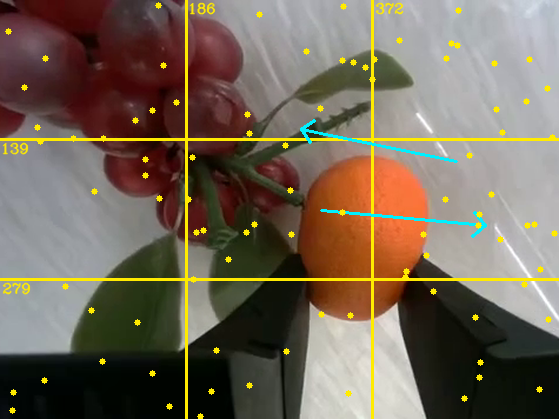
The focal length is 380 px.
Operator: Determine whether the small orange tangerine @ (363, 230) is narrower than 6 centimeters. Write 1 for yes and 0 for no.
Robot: 1
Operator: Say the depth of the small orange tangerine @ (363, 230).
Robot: Maybe 8.9 centimeters.
